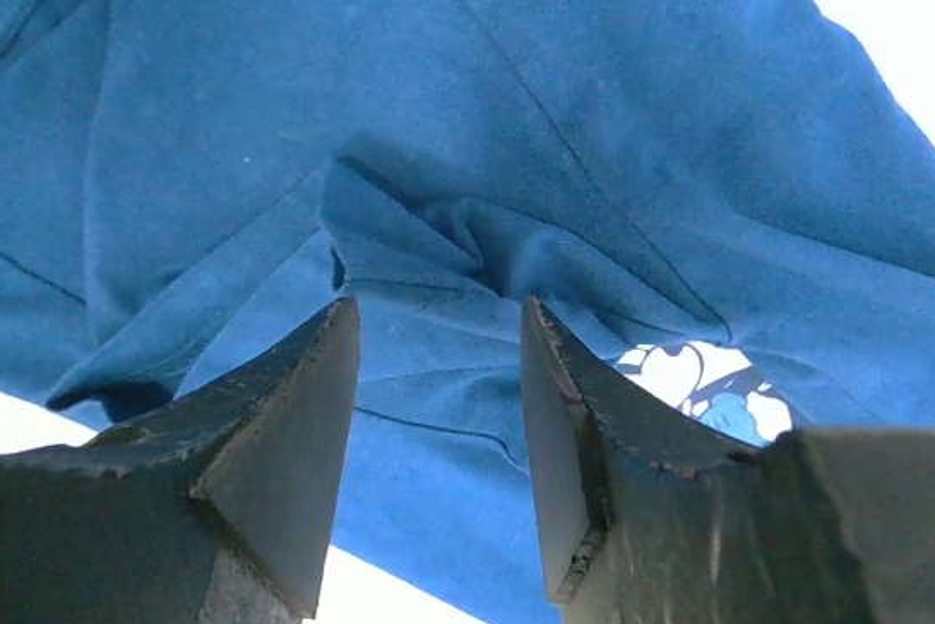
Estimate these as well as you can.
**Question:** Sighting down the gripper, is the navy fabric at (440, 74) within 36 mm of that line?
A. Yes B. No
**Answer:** A. Yes

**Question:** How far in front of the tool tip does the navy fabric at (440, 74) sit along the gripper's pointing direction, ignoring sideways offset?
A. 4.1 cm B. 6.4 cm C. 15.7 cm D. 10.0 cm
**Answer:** B. 6.4 cm

